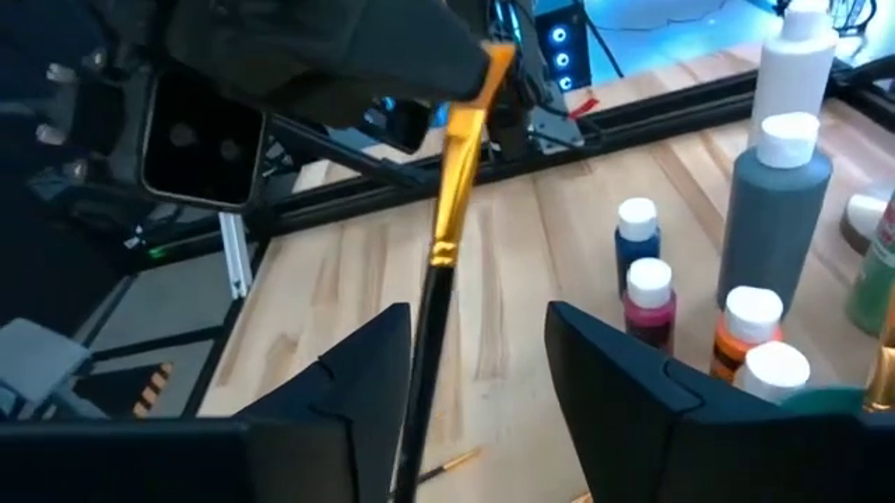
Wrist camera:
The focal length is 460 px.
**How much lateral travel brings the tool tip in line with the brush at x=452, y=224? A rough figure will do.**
1 cm to the left

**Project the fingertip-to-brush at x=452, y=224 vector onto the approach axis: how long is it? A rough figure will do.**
1 cm

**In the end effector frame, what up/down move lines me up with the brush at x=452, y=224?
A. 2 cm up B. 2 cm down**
A.

